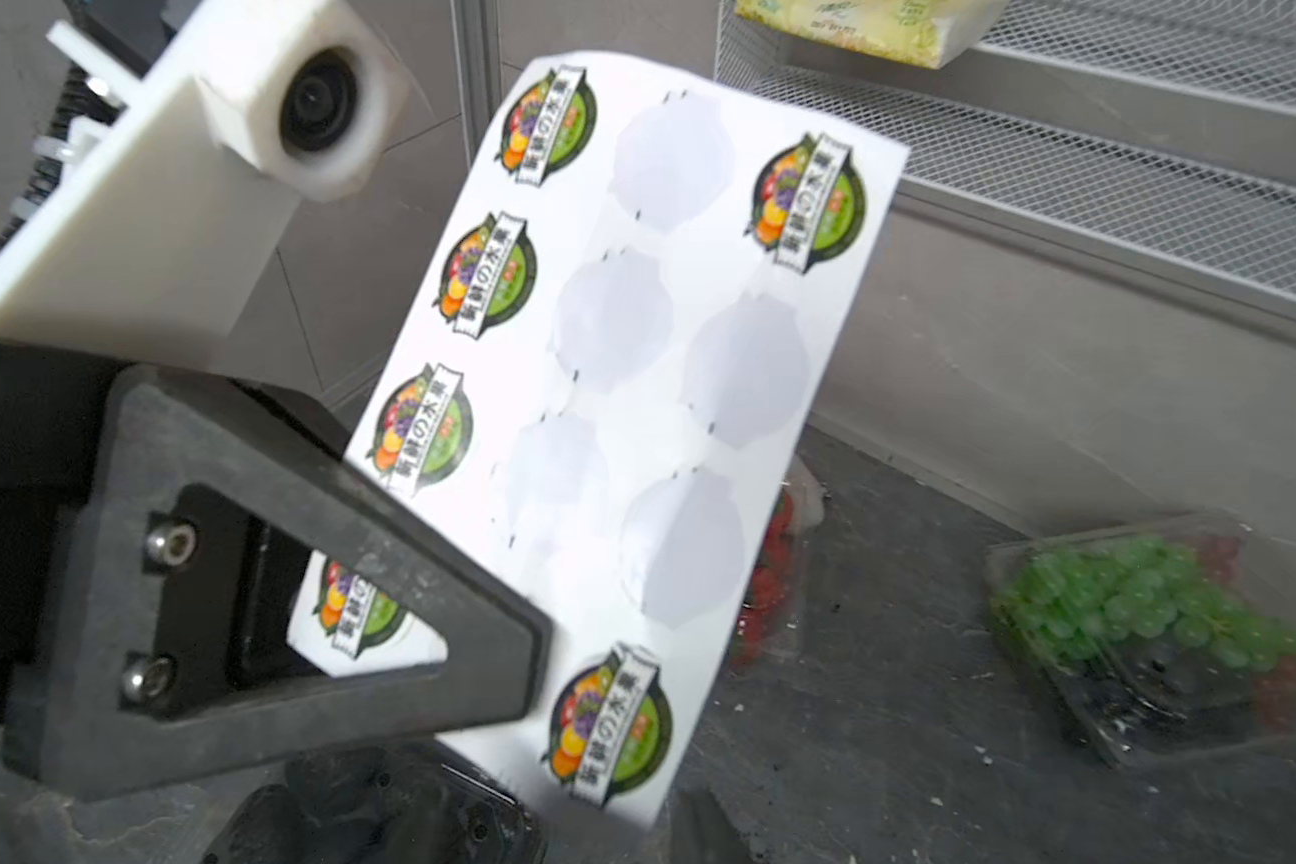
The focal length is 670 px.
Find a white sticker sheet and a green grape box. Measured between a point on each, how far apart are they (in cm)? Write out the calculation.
White sticker sheet: pixel (592, 396), depth ~ 11.9 cm
Green grape box: pixel (1159, 625), depth ~ 45.1 cm
Offset in the image plane ~ 41.1 cm
Depth offset = 45.1 - 11.9 = 33.2 cm
Distance = sqrt(offset in the image plane**2 + depth offset**2) = sqrt(41.1**2 + 33.2**2) = 52.8 cm
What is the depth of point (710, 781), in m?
0.464
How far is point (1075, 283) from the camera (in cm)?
50.7
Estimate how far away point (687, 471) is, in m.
0.114
